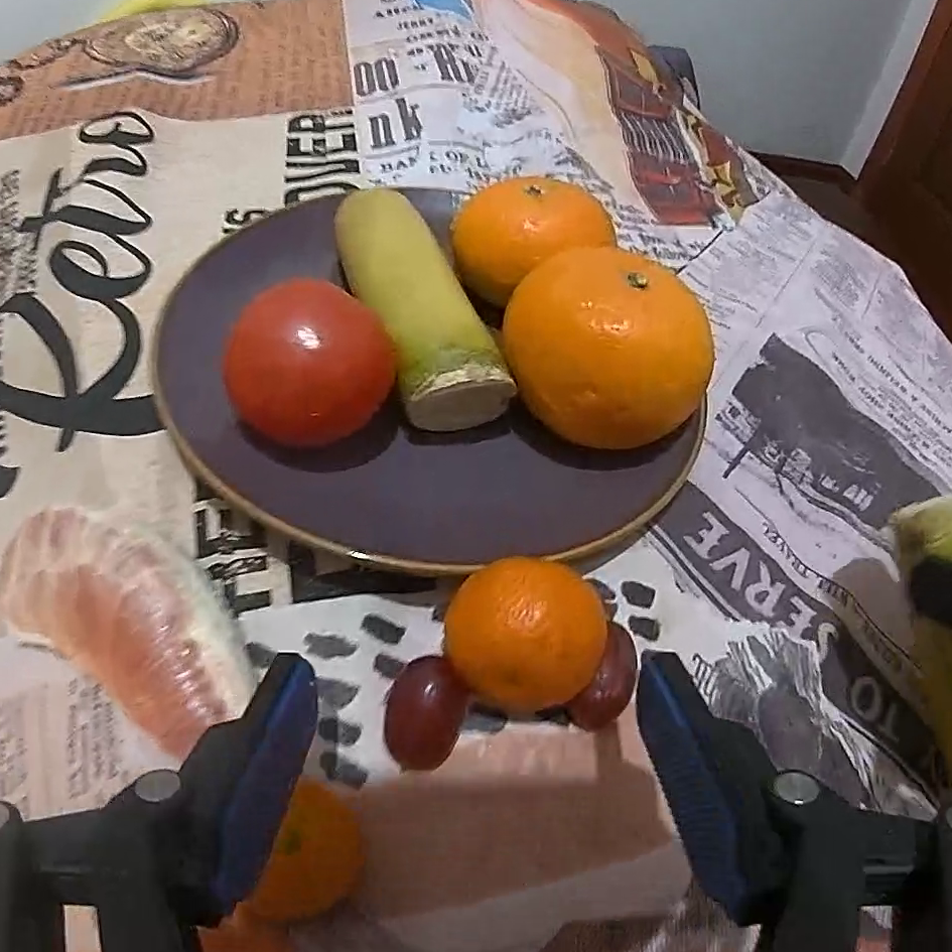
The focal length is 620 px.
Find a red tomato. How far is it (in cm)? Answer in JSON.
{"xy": [307, 367], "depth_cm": 15.4}
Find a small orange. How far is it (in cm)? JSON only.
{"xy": [313, 867], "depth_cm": 10.8}
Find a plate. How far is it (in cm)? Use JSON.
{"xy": [397, 495], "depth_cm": 18.2}
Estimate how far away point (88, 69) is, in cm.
29.6
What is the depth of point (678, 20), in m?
1.132
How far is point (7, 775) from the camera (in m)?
0.121
